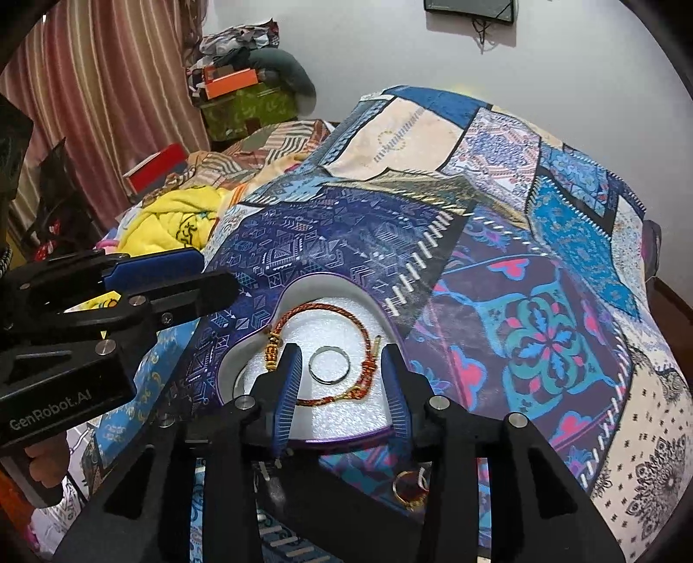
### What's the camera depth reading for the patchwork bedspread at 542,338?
139 mm

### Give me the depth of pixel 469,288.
170 mm

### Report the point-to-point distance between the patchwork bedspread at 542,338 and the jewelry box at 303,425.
158 mm

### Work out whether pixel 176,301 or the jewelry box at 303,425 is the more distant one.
the jewelry box at 303,425

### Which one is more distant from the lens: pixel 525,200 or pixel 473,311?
pixel 525,200

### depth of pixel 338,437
104 mm

